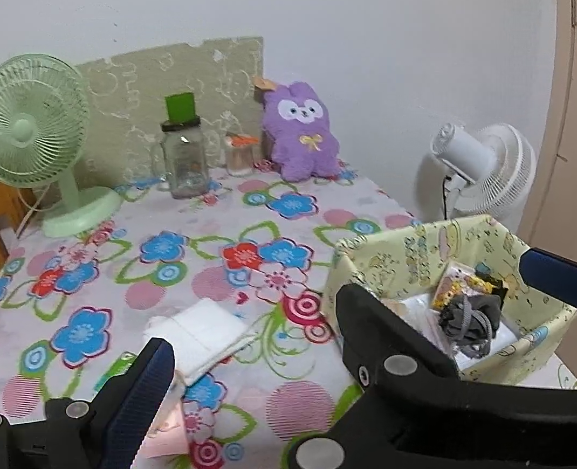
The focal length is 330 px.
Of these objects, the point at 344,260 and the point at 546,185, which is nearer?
the point at 344,260

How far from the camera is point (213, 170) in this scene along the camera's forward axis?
69.6 cm

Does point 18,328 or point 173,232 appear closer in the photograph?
point 18,328

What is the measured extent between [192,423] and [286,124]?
20.98 inches

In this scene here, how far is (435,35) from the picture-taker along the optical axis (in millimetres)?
697

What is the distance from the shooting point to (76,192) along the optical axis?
0.530 metres

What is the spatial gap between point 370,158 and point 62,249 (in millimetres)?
730

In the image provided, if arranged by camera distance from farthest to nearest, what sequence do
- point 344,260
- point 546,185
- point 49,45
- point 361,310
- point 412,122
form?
1. point 546,185
2. point 412,122
3. point 49,45
4. point 344,260
5. point 361,310

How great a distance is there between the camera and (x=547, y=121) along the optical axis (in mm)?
893

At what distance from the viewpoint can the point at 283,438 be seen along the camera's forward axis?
225 millimetres

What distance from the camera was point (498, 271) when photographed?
30.4cm

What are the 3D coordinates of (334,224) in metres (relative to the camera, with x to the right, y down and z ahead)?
(0.068, -0.015, 0.494)

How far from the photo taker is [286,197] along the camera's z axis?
1.877ft

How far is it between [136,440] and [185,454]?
0.182m

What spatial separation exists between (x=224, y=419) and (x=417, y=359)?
0.227 m

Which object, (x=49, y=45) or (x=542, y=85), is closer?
(x=49, y=45)

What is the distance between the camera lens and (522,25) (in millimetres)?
722

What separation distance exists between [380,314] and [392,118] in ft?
2.678

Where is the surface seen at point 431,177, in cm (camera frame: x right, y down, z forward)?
(43.1, -17.6, 92.9)

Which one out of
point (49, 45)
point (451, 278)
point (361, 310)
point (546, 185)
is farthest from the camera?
point (546, 185)

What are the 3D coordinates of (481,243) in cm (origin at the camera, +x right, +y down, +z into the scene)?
(21.5, 0.7, 32.6)

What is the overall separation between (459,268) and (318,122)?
0.425m

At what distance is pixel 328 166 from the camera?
63.2 centimetres
